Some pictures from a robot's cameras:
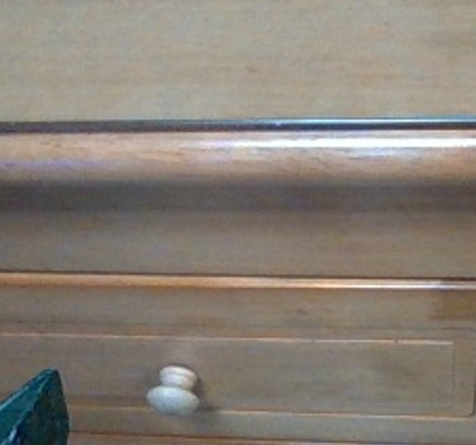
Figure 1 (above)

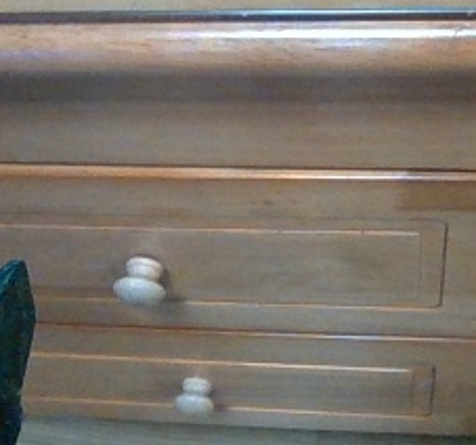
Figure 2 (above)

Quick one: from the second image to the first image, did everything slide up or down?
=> down
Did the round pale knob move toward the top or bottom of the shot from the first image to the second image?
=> top
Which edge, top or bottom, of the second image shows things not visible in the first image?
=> bottom
